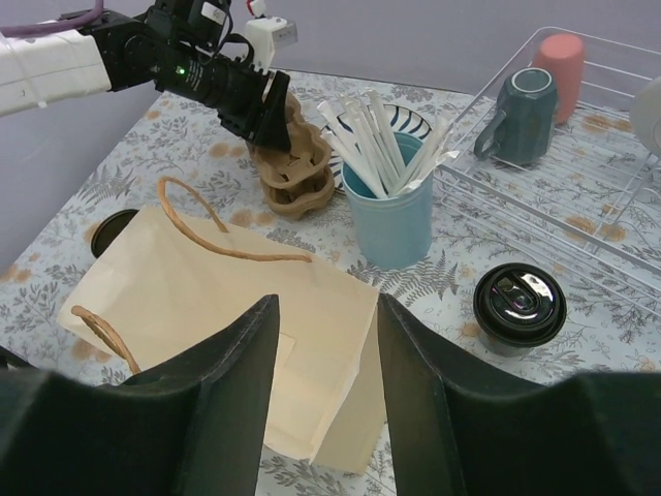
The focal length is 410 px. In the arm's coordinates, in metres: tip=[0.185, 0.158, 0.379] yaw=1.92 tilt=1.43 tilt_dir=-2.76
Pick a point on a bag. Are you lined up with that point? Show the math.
Bag: at (176, 278)
Spot straight below the gripper: (396, 439)
Offset right in the picture ≈ -0.177 m
Offset up in the picture ≈ 0.111 m
Picture right, in the arm's axes = (cos(yaw), sin(yaw)) = (cos(1.92), sin(1.92)) = (-0.342, 0.940)
Picture up, in the arm's axes = (-sin(yaw), cos(yaw)) = (-0.940, -0.342)
Move = offset right × picture right + offset up × picture up = -0.177 × (-0.342, 0.940) + 0.111 × (-0.940, -0.342) = (-0.044, -0.204) m
Target = tip + move = (0.185, 0.158) + (-0.044, -0.204) = (0.141, -0.046) m
Distance to move = √((-0.044)² + (-0.204)²) = 0.209 m
Lined up (within 0.02 m)? 0.209 ≥ 0.02, so no
